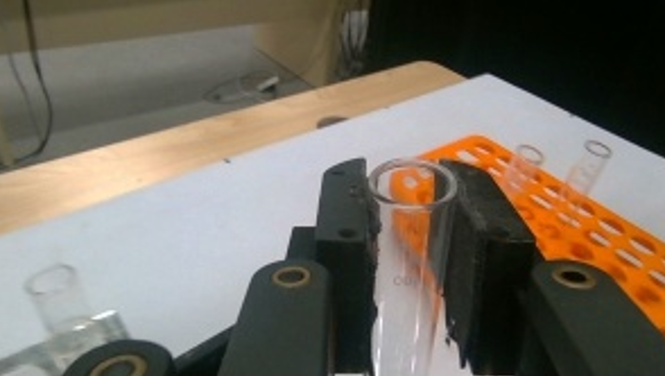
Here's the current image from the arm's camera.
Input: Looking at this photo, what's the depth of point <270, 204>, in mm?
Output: approximately 387mm
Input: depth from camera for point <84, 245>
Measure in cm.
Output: approximately 33.2cm
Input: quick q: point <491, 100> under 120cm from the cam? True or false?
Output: true
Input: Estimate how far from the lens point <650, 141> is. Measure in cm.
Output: approximately 106.7cm
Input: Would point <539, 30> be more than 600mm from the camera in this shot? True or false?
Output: true
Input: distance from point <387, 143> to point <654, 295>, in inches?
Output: approximately 10.3in
